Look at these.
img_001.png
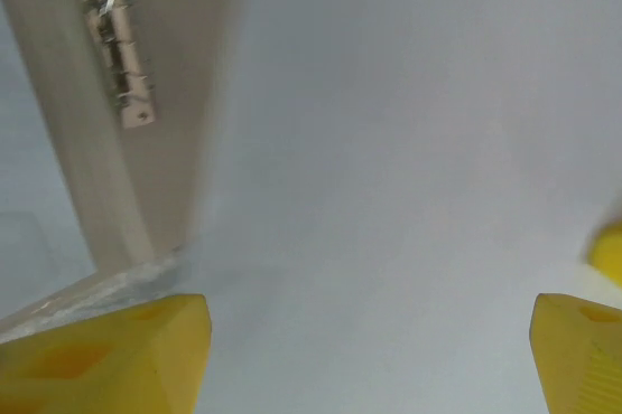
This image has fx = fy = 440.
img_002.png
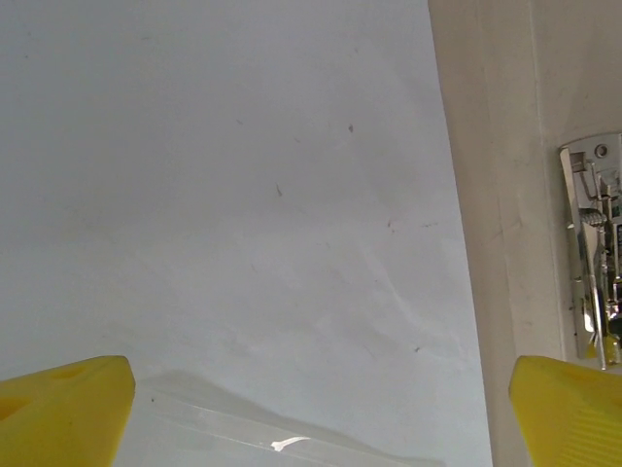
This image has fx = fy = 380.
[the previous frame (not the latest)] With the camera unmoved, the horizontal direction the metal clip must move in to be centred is right.
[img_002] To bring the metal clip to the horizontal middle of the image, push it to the left.
